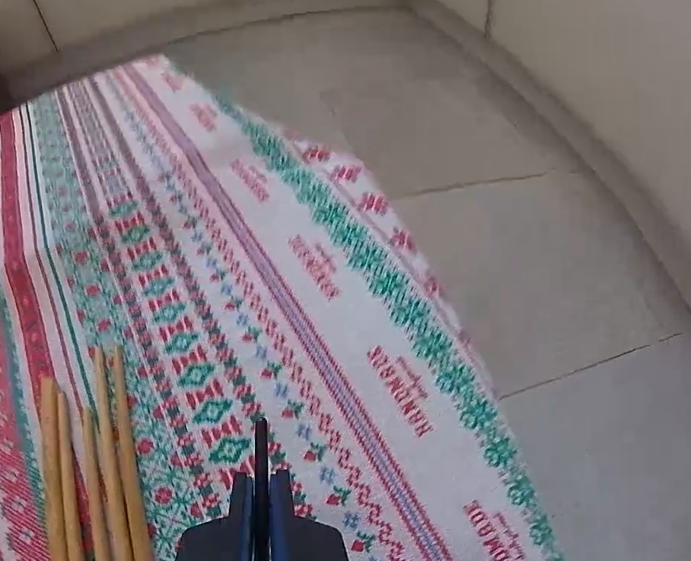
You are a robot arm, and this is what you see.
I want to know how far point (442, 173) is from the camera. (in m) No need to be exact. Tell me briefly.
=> I'd say 0.66 m.
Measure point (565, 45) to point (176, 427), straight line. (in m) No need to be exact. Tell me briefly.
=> About 0.74 m apart.
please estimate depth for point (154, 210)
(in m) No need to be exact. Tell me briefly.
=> Roughly 0.23 m from the viewpoint.
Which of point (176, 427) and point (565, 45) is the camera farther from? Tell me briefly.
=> Point (565, 45), I'd say.
